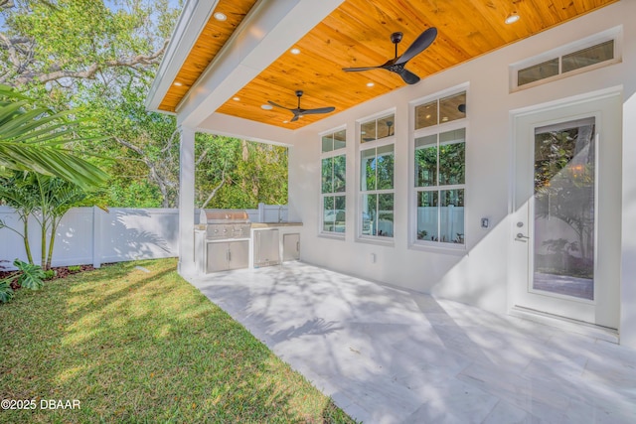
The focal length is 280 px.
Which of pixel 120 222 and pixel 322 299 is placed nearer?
pixel 322 299

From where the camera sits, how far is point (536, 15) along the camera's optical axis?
8.98ft

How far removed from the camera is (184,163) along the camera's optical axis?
5078mm

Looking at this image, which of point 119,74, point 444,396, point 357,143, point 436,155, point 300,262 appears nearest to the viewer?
point 444,396

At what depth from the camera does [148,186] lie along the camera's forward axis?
31.3ft

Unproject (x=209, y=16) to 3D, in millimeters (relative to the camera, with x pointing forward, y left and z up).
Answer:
(2664, 1026, 1847)

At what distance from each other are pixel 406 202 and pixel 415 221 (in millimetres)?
326

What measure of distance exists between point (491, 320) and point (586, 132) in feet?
7.07

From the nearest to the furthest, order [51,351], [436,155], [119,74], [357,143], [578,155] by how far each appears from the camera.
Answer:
[51,351] < [578,155] < [436,155] < [357,143] < [119,74]

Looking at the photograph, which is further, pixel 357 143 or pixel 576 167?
pixel 357 143

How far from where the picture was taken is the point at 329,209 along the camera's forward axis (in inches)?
231

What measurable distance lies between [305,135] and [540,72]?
13.9 ft

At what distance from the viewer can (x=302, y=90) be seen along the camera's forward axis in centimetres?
447

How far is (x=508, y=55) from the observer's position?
3.21m

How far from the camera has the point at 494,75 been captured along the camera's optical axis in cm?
334

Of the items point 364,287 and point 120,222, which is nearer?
point 364,287

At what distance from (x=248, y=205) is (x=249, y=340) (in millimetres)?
8737

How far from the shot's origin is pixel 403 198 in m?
4.28

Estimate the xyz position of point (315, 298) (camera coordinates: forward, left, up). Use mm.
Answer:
(3836, 34, -1174)

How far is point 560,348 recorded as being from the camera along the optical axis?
8.11ft

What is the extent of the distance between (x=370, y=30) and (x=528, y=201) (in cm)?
255

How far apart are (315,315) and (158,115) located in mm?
8325

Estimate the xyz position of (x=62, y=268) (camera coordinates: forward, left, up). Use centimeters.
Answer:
(512, 464, -103)
